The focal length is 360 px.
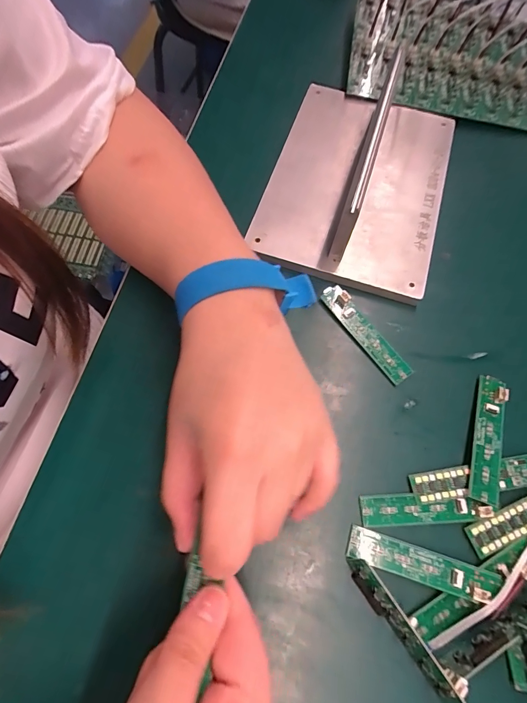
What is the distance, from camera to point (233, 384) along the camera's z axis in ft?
0.516

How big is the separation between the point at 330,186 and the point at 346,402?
177mm

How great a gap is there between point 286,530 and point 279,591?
0.031 meters

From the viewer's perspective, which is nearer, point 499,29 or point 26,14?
point 26,14

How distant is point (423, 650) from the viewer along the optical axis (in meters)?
0.185

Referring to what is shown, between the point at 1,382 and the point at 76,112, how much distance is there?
0.549 ft

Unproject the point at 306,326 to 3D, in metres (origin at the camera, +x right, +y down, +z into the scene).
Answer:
(0.032, -0.019, 0.269)

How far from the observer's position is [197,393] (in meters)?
0.159

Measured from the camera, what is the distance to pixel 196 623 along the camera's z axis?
0.475 ft

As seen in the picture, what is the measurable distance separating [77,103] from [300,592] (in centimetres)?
31.8

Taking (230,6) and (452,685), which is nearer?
(452,685)

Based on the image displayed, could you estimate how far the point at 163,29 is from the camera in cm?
93.7

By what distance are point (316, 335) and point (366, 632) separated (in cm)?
17.8

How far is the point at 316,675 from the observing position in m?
0.191

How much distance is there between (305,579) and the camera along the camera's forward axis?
208 mm

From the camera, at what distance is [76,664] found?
0.186 metres

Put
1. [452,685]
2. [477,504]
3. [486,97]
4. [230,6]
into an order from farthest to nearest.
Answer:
[230,6]
[486,97]
[477,504]
[452,685]

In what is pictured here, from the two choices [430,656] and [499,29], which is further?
[499,29]

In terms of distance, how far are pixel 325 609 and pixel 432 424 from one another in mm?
128

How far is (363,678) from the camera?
191 millimetres

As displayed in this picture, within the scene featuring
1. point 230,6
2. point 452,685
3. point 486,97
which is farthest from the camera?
point 230,6

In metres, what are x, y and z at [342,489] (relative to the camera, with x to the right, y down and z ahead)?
(0.049, 0.085, 0.225)

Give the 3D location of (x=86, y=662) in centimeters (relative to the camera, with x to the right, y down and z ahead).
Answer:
(-9.1, 15.9, 18.7)
